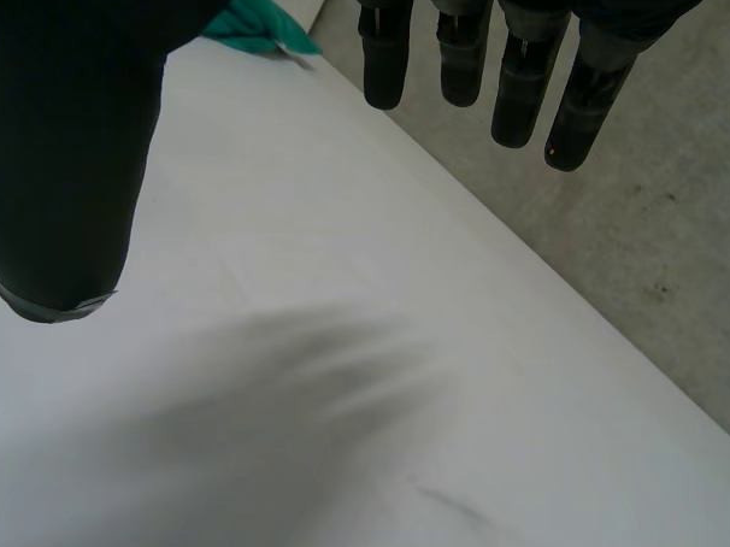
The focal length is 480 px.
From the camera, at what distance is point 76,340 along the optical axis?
180mm

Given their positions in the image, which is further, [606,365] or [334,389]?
[606,365]

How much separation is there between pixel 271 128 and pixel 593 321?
449mm

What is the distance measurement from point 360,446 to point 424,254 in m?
0.240

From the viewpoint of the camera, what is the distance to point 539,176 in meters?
0.694

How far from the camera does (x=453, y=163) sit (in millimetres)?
777

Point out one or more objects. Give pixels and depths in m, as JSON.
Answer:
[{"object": "green towel", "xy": [258, 22], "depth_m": 0.609}]

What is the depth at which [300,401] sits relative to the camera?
0.220 m

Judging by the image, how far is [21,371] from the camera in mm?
161

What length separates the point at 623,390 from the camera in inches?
18.30

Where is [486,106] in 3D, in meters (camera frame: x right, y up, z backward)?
(0.188, 0.259, -0.736)

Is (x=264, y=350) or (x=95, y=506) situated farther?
(x=264, y=350)

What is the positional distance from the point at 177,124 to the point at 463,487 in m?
0.314

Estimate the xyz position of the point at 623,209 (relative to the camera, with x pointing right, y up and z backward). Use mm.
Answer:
(344, 86, -627)

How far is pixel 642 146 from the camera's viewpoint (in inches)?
23.95

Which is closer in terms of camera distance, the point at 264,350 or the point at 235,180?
the point at 264,350

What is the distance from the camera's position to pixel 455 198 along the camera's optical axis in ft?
2.190

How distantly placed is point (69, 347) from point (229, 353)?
6.4cm
